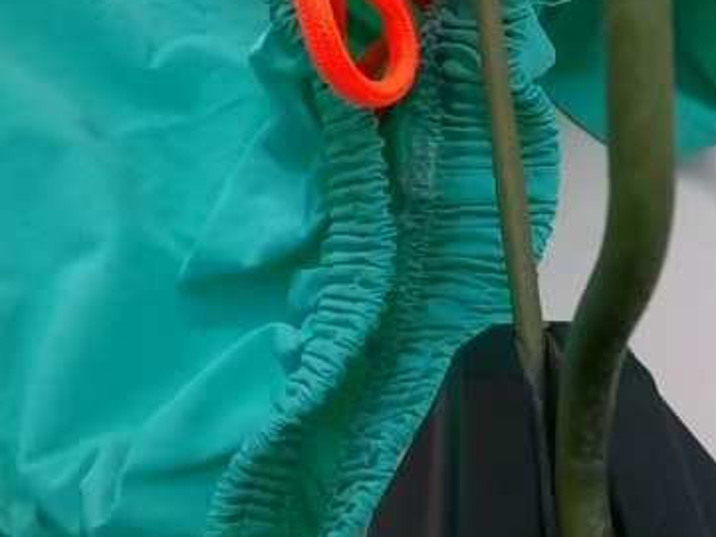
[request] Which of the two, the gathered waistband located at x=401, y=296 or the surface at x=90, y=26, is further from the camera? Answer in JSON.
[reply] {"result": "surface at x=90, y=26"}
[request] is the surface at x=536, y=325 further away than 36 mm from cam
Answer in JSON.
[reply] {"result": true}
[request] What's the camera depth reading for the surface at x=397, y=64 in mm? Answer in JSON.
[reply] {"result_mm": 113}
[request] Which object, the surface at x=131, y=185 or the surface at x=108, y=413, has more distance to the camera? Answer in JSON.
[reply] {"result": "surface at x=131, y=185"}
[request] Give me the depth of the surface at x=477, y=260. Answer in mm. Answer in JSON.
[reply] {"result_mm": 117}
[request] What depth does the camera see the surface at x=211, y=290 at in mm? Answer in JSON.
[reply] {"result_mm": 174}
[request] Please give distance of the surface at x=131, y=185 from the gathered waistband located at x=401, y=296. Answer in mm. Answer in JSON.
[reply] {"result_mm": 93}
